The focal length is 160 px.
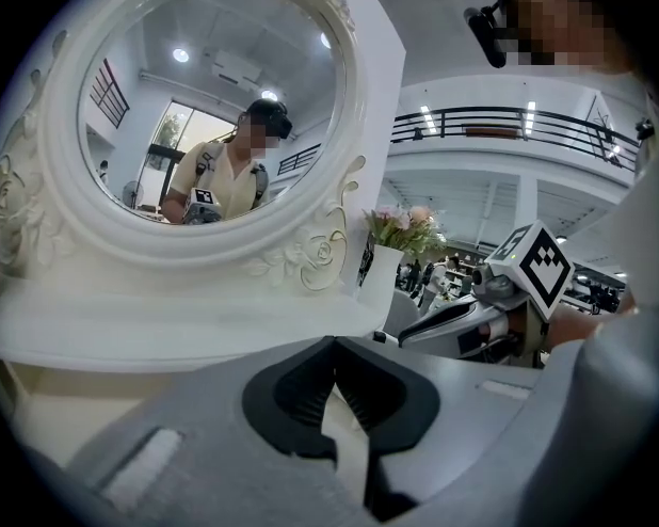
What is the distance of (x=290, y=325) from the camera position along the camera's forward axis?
0.700 ft

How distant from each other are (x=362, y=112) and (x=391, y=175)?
2758 mm

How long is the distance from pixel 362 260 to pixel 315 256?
248 millimetres

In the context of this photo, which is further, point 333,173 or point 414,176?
point 414,176

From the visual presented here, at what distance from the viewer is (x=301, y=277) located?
0.982ft

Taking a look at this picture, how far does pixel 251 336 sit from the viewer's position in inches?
6.57

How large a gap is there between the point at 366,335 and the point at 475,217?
4491 mm

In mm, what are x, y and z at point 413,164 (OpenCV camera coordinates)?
(1282, -1508, 2053)

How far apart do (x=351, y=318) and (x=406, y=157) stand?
9.228 feet

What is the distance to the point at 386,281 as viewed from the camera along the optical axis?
0.386m

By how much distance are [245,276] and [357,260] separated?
0.332 meters

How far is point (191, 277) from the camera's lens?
0.576 ft

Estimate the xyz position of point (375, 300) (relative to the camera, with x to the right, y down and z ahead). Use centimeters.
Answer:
(11.4, 9.2, 38.4)

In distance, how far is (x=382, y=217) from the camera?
1.129ft

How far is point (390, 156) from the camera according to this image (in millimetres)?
2292

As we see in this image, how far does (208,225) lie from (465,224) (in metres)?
4.740

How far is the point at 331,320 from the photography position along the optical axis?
0.851ft

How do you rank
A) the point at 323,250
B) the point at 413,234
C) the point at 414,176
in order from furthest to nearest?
1. the point at 414,176
2. the point at 413,234
3. the point at 323,250

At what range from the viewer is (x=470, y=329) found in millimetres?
110

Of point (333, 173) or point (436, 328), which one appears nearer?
point (436, 328)

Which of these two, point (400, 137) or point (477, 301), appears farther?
point (400, 137)

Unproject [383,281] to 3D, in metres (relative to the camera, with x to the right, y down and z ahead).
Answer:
(0.133, 0.044, 0.386)

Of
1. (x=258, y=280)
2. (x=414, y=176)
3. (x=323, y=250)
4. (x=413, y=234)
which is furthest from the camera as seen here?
(x=414, y=176)
